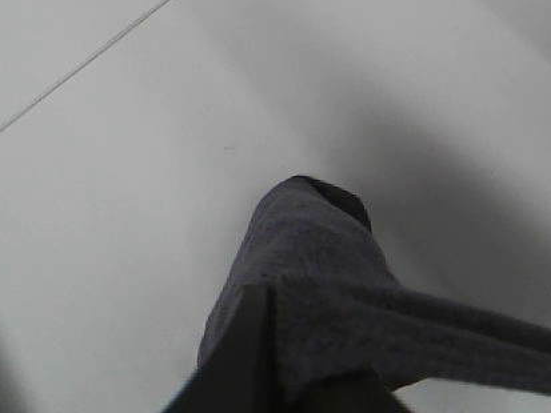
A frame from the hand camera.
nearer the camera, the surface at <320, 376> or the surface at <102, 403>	the surface at <320, 376>
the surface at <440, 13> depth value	0.46 metres
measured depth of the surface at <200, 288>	0.44 metres
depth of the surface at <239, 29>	0.48 metres
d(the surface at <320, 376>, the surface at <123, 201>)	0.40 metres
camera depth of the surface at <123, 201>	0.47 metres
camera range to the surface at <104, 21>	0.50 metres
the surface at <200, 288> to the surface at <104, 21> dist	0.22 metres
